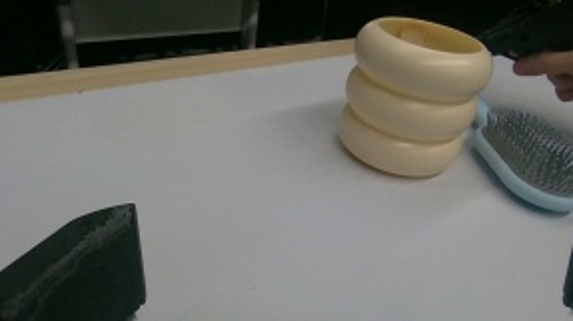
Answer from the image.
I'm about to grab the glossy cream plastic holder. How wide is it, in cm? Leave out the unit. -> 9.8
